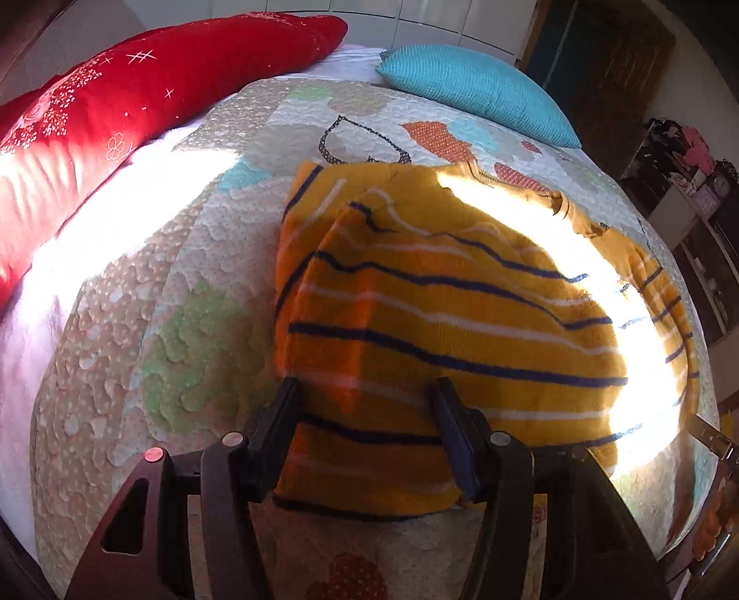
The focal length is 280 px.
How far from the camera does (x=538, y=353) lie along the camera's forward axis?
12.7 centimetres

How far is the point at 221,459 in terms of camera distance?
0.063 meters

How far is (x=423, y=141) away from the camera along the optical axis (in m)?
0.318

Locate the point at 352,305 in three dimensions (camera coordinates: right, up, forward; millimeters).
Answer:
(-7, 2, 132)

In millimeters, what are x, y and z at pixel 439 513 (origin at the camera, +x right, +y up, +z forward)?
(36, -101, 111)

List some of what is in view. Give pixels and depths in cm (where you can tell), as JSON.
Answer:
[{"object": "red pillow", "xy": [115, 93]}, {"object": "quilted bedspread", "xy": [194, 341], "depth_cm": 13.8}, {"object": "teal pillow", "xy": [480, 87], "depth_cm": 36.2}]

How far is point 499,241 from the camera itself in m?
0.165

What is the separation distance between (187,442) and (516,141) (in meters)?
0.555

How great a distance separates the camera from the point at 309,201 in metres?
0.185

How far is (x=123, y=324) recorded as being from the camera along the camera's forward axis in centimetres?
13.2

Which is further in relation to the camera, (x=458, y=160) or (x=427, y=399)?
(x=458, y=160)

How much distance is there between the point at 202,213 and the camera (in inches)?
7.39

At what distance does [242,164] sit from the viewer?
0.228 m

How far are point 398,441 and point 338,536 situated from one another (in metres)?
0.058

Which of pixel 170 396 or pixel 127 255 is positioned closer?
pixel 170 396

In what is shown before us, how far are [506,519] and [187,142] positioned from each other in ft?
1.269

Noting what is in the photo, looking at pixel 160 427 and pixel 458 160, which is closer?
pixel 160 427

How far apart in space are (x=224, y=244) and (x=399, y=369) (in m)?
0.146
